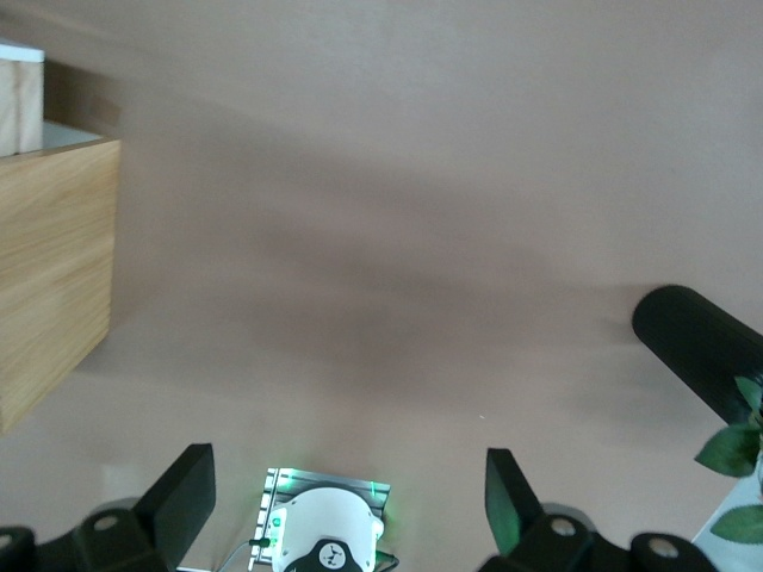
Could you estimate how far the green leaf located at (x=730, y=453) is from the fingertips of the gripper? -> 41.7 cm
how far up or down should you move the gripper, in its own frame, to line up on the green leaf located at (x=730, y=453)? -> down 11.8 cm
